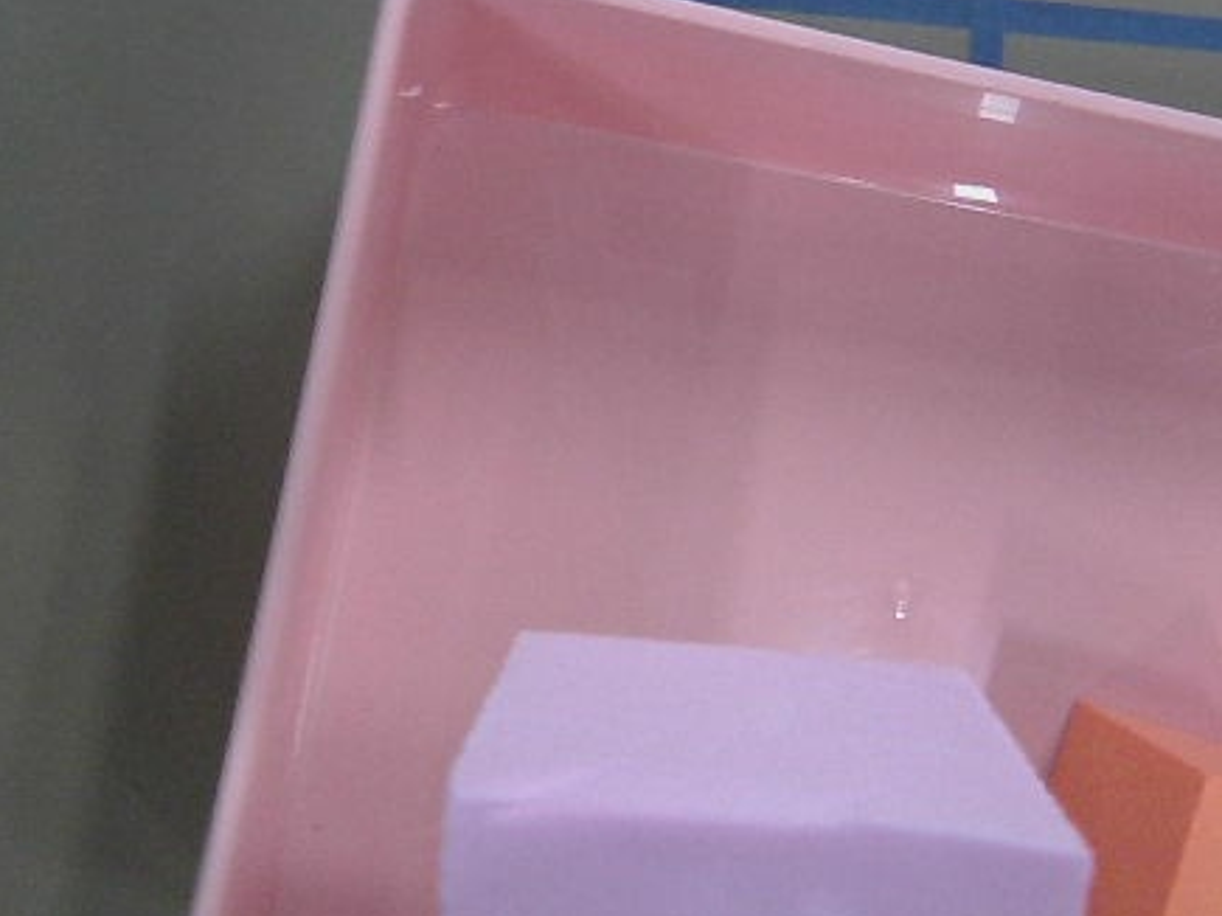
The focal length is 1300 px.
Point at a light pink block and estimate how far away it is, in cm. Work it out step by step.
Pixel: (678, 810)
Endpoints: (450, 805), (1054, 805)
Size in pixels = 1054 - 450 = 604 px
True size: about 5.8 cm
Depth = focal length * true size / size in pixels = 1300 * 5.8 / 604 = 12.5 cm
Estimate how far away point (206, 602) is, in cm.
33.6
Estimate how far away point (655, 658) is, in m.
0.152
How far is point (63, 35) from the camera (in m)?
0.331
